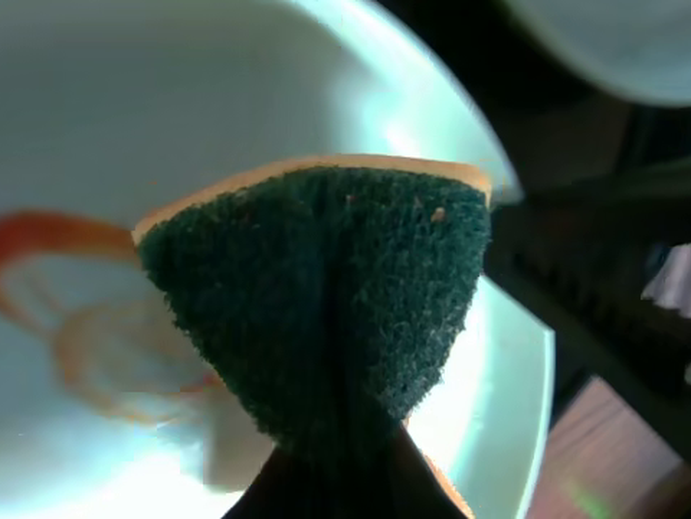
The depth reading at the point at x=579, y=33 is 15.5 centimeters.
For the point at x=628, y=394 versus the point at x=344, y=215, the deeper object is the point at x=628, y=394.
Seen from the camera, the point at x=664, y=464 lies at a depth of 26.5 centimeters.
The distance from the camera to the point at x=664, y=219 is 8.9 centimeters.
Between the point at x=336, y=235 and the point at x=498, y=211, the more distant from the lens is the point at x=498, y=211.
